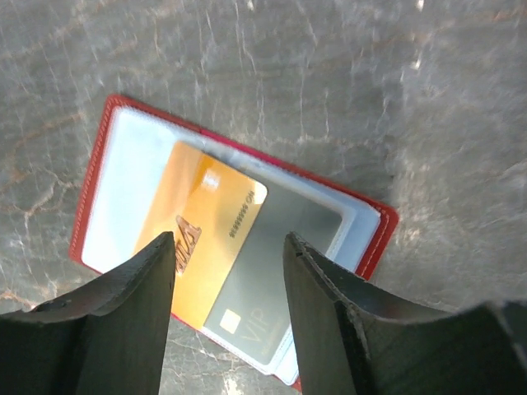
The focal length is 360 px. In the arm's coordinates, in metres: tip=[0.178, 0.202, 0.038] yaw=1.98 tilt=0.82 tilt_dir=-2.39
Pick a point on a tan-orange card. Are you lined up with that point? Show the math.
Tan-orange card: pixel (209, 199)
Spot straight below the gripper: (245, 228)
Gap right in the image ≈ -0.020 m
Gap up in the image ≈ 0.013 m
Image right, in the arm's axes = (cos(yaw), sin(yaw)) = (cos(1.98), sin(1.98)) = (-0.398, 0.917)
Image up, in the arm's axes = (-sin(yaw), cos(yaw)) = (-0.917, -0.398)
Move = gap right × image right + gap up × image up = -0.020 × (-0.398, 0.917) + 0.013 × (-0.917, -0.398) = (-0.004, -0.024) m
Goal = tip + move = (0.178, 0.202) + (-0.004, -0.024) = (0.174, 0.178) m
Distance to move = √((-0.004)² + (-0.024)²) = 0.024 m
Lined up (within 0.02 m)? 0.024 ≥ 0.02, so no
